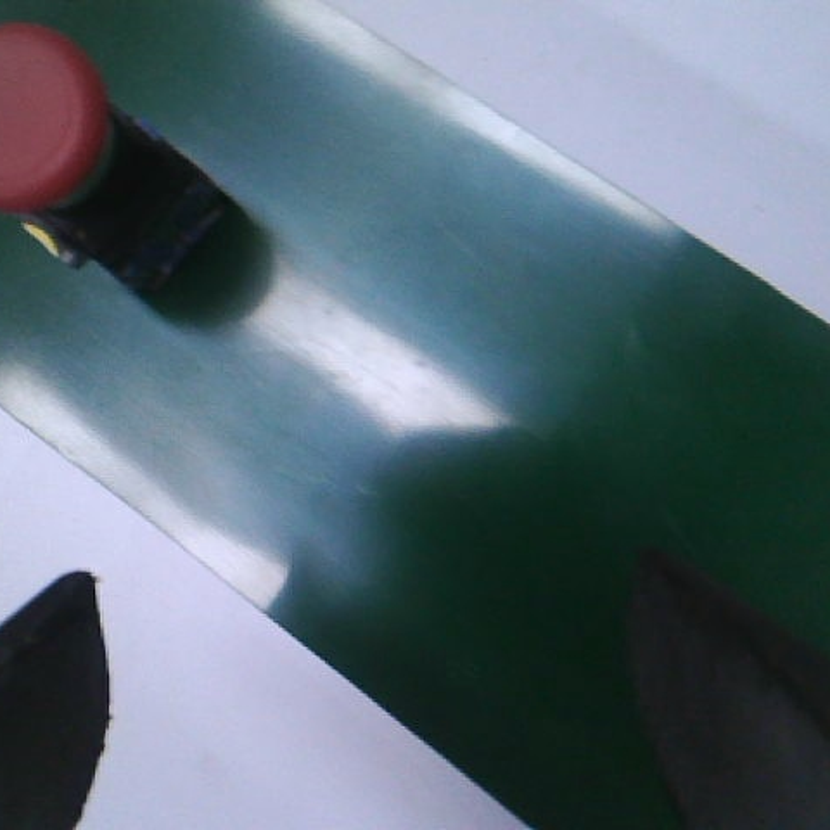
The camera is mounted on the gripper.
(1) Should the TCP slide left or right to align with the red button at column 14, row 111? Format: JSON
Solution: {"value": "left"}
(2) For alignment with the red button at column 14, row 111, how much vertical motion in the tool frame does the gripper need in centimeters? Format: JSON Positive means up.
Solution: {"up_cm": 6.5}
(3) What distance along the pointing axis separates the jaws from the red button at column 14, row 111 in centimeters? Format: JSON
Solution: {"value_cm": 4.5}
